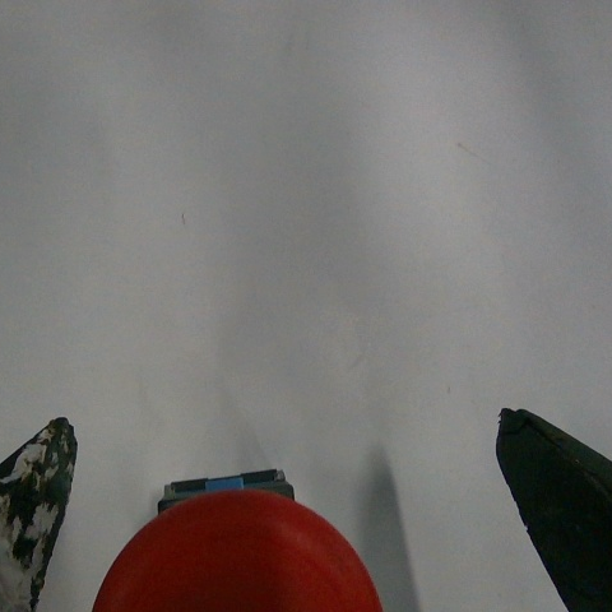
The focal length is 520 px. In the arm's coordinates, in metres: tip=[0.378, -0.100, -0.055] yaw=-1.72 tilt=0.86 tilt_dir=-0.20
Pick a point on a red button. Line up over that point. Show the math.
Red button: at (239, 555)
Going straight down, the gripper lands at: (277, 445)
Gap right in the image ≈ -0.012 m
Gap up in the image ≈ -0.019 m
Image right, in the arm's axes = (cos(yaw), sin(yaw)) = (cos(-1.72), sin(-1.72)) = (-0.149, -0.989)
Image up, in the arm's axes = (-sin(yaw), cos(yaw)) = (0.989, -0.149)
Move = gap right * image right + gap up * image up = -0.012 * (-0.149, -0.989) + (-0.019) * (0.989, -0.149) = (-0.017, 0.015) m
New position = tip + move = (0.378, -0.100) + (-0.017, 0.015) = (0.361, -0.085) m
Distance to move = sqrt((-0.017)^2 + 0.015^2) = 0.023 m
Lined up already (within 0.02 m)? 0.023 >= 0.02, so no
